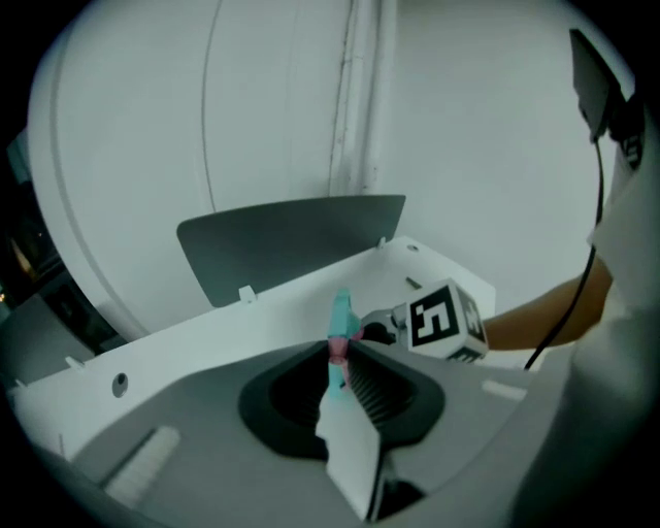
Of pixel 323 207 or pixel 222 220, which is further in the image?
pixel 323 207

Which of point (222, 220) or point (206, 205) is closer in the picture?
point (222, 220)

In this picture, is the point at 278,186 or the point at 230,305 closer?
the point at 230,305

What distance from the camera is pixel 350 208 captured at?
1.519 ft

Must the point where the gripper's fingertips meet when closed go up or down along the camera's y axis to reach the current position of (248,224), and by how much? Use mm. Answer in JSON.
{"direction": "up", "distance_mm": 133}

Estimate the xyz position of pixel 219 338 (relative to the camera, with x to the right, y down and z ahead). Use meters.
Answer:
(-0.266, 0.180, 0.299)

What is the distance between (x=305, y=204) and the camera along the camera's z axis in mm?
359

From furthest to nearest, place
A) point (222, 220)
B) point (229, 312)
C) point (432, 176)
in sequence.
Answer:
point (432, 176) > point (229, 312) > point (222, 220)

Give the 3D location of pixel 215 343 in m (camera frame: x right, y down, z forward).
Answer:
(-0.270, 0.188, 0.287)

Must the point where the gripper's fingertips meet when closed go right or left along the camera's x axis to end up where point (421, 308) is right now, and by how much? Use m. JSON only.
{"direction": "right", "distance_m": 0.083}

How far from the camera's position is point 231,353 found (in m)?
0.281

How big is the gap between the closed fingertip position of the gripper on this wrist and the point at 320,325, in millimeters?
285

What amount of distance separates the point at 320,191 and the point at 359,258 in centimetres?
35.8

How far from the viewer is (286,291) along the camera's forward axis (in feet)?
1.467

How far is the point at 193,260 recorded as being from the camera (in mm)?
250

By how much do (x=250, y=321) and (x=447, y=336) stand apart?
0.399m

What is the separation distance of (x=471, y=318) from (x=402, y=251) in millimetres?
662

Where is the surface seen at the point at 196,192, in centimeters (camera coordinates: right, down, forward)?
(-40.4, -21.1, 35.4)

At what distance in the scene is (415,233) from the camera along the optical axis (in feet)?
2.703

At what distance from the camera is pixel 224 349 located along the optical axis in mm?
284

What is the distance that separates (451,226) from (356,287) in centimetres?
61.7

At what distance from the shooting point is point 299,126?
0.456m

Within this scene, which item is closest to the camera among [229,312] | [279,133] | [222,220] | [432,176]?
[222,220]

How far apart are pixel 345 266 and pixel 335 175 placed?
41.1cm

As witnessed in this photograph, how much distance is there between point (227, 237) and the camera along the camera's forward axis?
278mm

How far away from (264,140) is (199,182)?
0.802ft

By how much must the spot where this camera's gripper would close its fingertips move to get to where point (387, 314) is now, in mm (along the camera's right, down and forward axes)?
(72, 20, 101)
